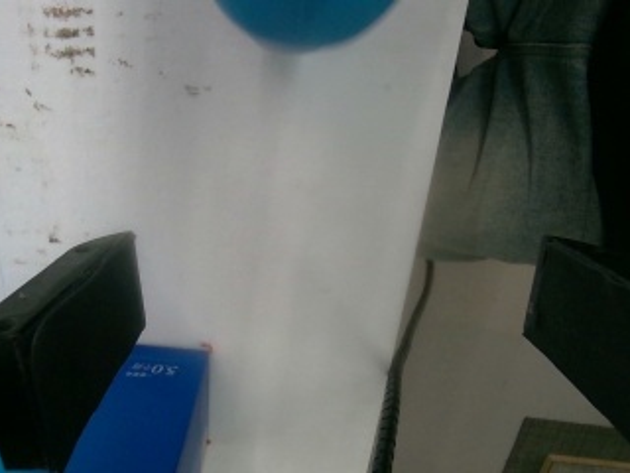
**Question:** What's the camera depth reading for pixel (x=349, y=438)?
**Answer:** around 14.4 inches

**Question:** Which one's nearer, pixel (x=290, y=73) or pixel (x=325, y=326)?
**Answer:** pixel (x=290, y=73)

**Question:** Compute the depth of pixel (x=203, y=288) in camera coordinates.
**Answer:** around 12.3 inches

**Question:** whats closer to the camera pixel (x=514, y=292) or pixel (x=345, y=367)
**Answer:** pixel (x=345, y=367)

